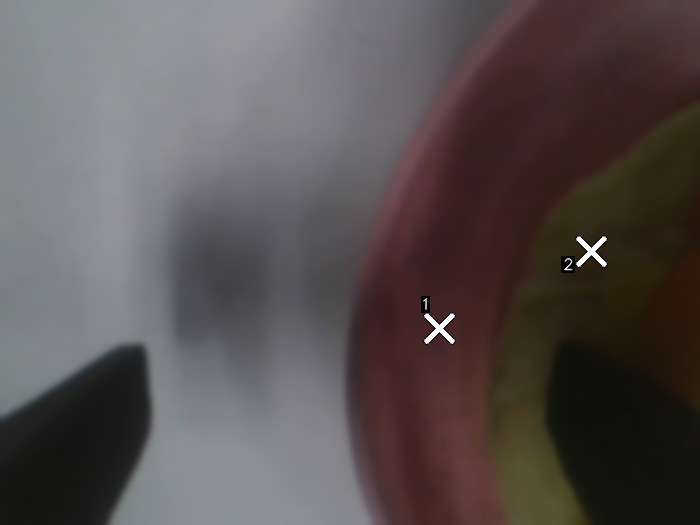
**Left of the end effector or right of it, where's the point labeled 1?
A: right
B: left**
A

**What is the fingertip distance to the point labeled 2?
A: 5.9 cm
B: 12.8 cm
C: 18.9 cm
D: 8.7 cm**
A

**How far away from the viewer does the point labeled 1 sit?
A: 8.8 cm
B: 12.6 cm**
B

